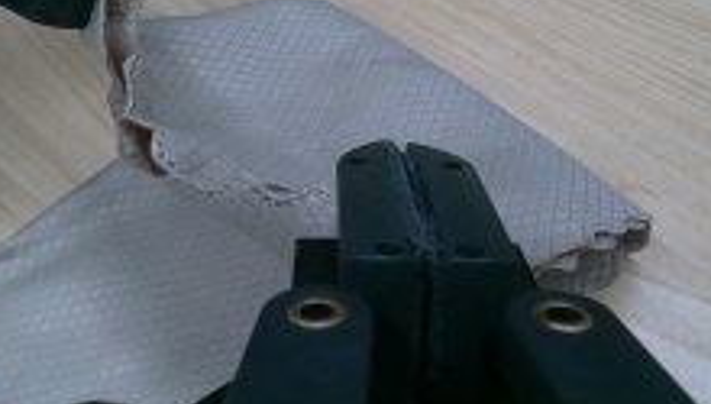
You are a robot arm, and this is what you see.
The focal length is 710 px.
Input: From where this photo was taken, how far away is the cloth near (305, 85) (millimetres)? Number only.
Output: 176
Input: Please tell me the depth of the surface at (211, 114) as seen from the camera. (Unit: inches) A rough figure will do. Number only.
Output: 6
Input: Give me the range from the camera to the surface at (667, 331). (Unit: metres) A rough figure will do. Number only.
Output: 0.16
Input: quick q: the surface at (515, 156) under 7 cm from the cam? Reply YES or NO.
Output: NO
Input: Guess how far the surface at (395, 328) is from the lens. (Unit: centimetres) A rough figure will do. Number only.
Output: 8
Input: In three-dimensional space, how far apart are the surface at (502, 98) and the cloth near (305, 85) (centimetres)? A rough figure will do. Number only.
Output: 6
